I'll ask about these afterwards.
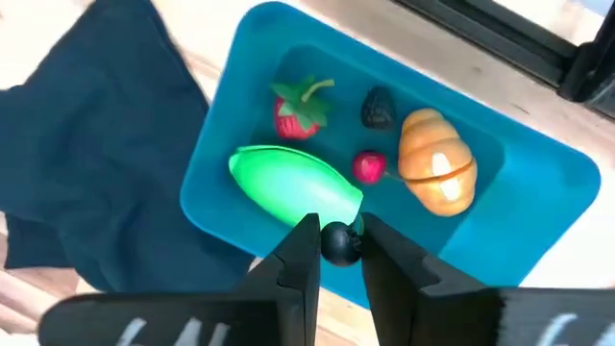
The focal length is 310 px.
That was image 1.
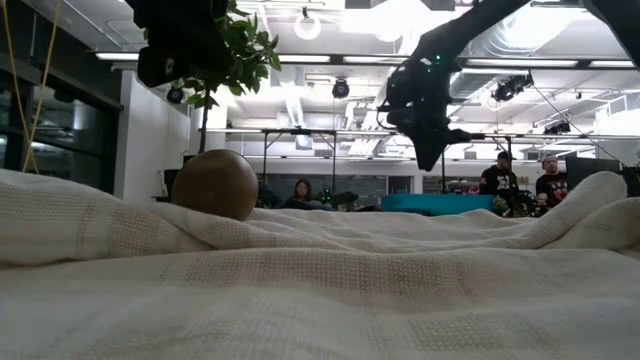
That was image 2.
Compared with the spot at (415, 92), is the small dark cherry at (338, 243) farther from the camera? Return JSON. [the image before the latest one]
{"estimate": false}
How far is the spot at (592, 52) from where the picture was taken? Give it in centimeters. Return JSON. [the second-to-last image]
{"estimate_cm": 16.4}
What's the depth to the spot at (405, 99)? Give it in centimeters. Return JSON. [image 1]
{"estimate_cm": 20.5}
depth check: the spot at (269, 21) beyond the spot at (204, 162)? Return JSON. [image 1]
{"estimate": false}
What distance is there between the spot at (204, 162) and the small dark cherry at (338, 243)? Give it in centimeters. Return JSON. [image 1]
{"estimate_cm": 11.9}
